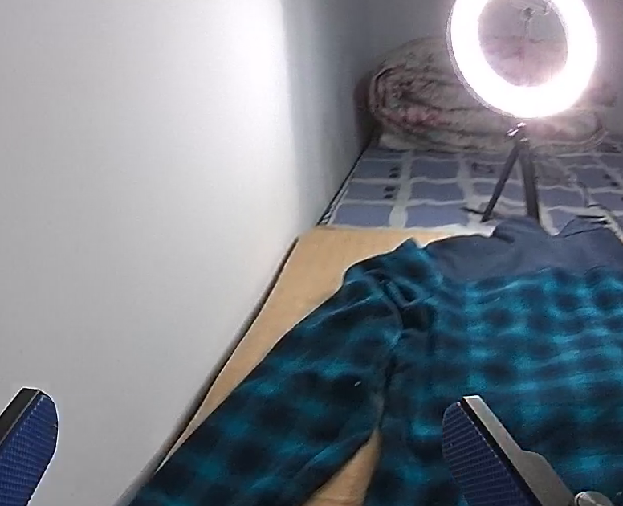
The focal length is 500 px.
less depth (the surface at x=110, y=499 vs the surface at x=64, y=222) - the surface at x=64, y=222
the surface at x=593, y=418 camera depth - 36.9 centimetres
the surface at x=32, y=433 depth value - 8.7 centimetres
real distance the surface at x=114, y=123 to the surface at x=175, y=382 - 21.7 centimetres
